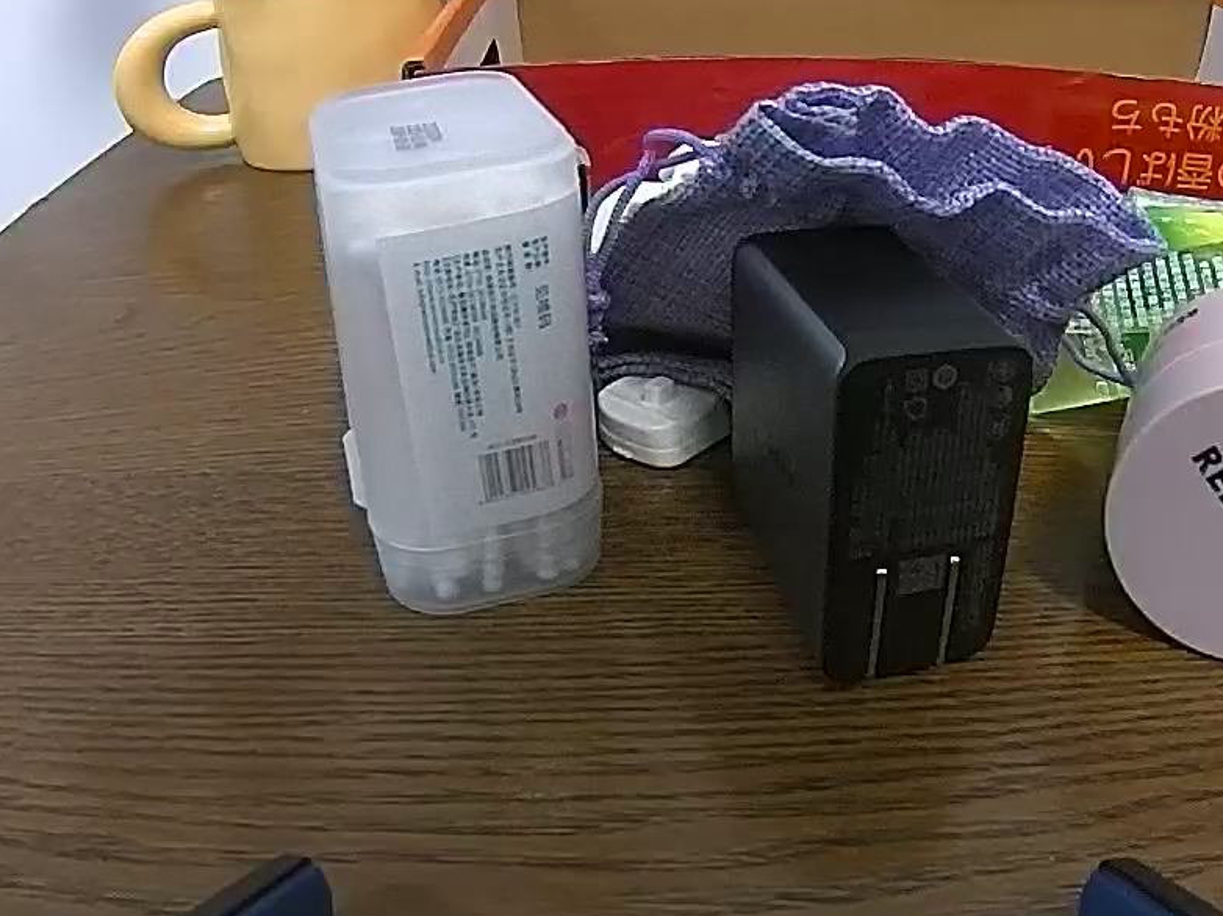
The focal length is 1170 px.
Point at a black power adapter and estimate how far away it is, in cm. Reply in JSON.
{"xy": [876, 385], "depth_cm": 16.2}
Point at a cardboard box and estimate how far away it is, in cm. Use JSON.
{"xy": [1179, 89], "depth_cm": 27.9}
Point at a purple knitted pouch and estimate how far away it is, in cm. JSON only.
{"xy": [1006, 216], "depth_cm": 19.1}
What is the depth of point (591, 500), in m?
0.21
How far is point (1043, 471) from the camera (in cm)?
24.9
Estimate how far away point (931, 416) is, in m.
0.17
